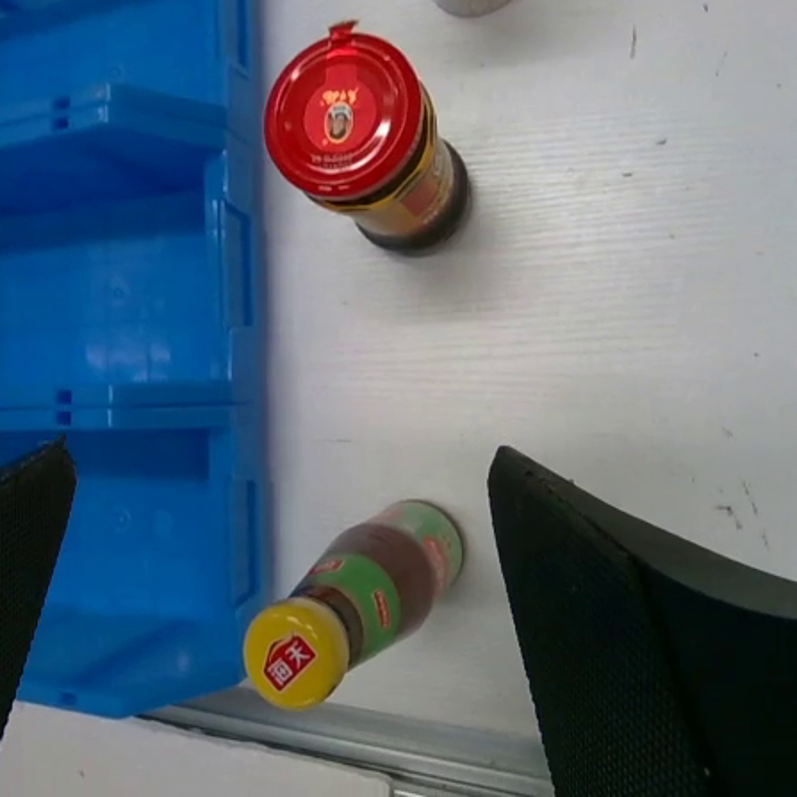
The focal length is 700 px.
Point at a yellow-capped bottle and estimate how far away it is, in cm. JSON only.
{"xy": [377, 582], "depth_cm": 26.0}
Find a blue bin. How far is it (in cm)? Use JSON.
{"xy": [159, 583], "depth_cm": 45.6}
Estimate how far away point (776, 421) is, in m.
0.33
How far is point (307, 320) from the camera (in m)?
0.42
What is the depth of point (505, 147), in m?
0.38
